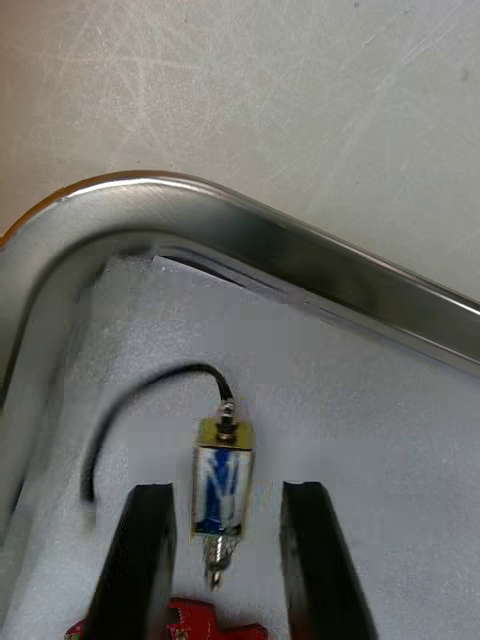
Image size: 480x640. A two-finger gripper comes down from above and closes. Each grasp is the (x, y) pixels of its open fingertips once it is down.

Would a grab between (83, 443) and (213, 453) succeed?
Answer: No

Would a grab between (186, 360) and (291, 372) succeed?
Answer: No

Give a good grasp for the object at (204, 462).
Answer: [[156, 484], [280, 497]]

